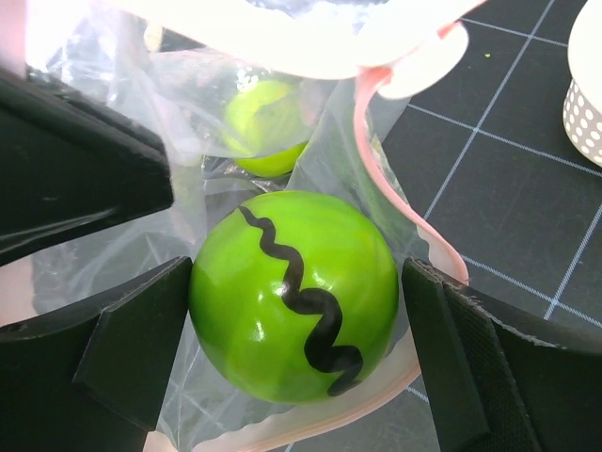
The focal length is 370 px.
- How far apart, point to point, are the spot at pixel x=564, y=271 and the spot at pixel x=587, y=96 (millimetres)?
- 124 millimetres
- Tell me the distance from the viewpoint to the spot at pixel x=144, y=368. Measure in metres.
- 0.106 metres
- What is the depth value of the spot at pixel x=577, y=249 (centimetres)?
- 27.1 centimetres
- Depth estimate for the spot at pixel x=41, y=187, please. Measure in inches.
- 2.8 inches
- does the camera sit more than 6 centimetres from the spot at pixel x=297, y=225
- yes
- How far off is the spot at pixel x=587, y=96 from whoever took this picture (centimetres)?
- 21.9 centimetres
